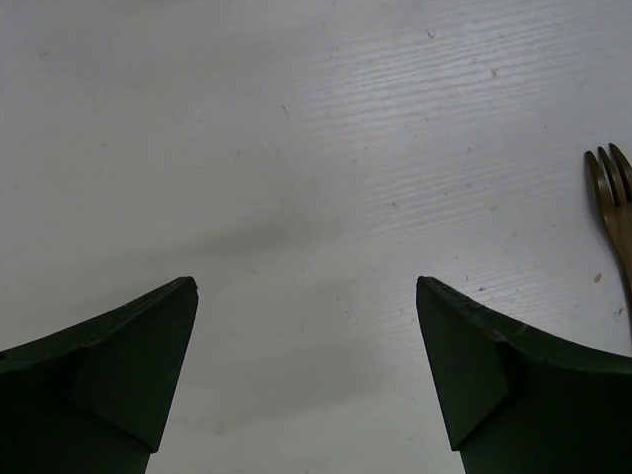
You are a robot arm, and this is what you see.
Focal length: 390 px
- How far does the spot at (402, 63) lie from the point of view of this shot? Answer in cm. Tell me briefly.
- From the viewpoint of this photo, the spot at (402, 63) is 21.3 centimeters away.
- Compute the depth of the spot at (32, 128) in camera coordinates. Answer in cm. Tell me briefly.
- The z-distance from the camera to the spot at (32, 128) is 21.9 centimeters.
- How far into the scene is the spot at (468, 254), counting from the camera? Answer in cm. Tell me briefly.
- The spot at (468, 254) sits 22.9 centimeters from the camera.
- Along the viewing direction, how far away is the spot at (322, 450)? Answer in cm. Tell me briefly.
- Seen from the camera, the spot at (322, 450) lies at a depth of 25.1 centimeters.
